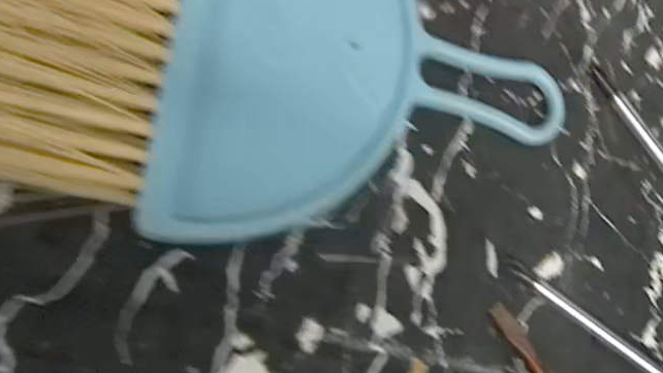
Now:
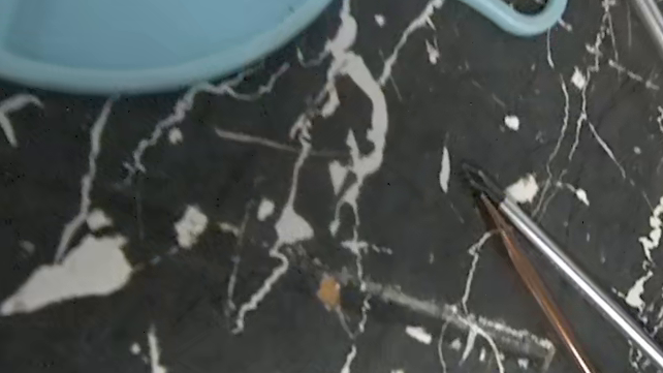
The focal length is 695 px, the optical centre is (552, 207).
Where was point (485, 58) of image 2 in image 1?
[509, 166]
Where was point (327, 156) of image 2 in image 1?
[403, 262]
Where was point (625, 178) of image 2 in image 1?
[626, 243]
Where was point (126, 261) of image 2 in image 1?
[267, 372]
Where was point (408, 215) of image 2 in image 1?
[469, 299]
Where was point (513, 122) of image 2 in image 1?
[536, 212]
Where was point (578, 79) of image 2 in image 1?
[579, 170]
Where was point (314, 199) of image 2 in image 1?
[398, 299]
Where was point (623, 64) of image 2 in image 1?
[611, 154]
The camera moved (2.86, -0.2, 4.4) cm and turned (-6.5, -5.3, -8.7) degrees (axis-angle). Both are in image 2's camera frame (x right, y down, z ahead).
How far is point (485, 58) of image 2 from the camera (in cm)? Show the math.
Same point in image 1: (509, 166)
Lens distortion: small, but non-square pixels can throw off triangulation
Depth ≈ 18.4 cm
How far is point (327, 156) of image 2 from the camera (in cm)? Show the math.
Same point in image 1: (403, 262)
Lens distortion: small
Corrected for the turn = (403, 262) rotated by (6.5, 5.3, 8.7) degrees = (469, 165)
Disparity in x = 469 − 327 = 142 px
Pixels from centre = 469 − 552 = -83 px
Depth = (focal length × move right − pixels from centre × move ahead) / disparity = (695 × 2.86 − (-83) × 4.4) / 142 = (1987.7 − (-365.2)) / 142 = 2352.9 / 142 = 16.6 cm
